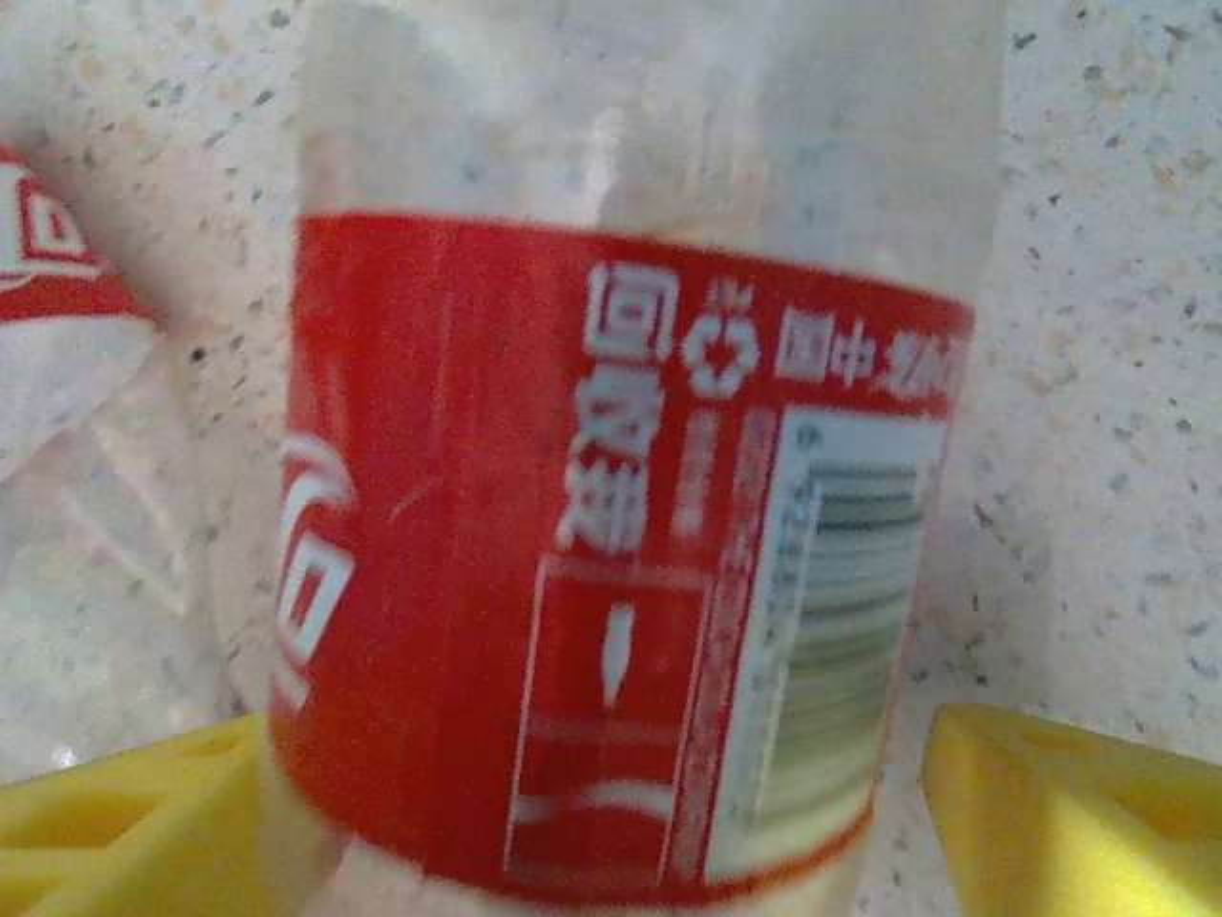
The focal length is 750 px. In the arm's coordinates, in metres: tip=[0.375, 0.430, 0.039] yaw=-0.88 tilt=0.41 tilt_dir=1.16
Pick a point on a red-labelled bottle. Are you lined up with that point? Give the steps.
Red-labelled bottle: at (611, 554)
Where the gripper would land: (650, 684)
Error right in the image ~ 0.008 m, ignoring height (the point only appears left of the landing spot because of the viewpoint)
Error up in the image ~ 0.033 m
Image right, in the arm's axes = (cos(yaw), sin(yaw)) = (cos(-0.88), sin(-0.88)) = (0.637, -0.771)
Image up, in the arm's axes = (-sin(yaw), cos(yaw)) = (0.771, 0.637)
Move = error right * image right + error up * image up = 0.008 * (0.637, -0.771) + 0.033 * (0.771, 0.637) = (0.031, 0.015) m
Goal = tip + move = (0.375, 0.430) + (0.031, 0.015) = (0.406, 0.445) m
Length of the move = sqrt(0.031**2 + 0.015**2) = 0.034 m
Lined up (within 0.02 m)? 0.034 >= 0.02, so no
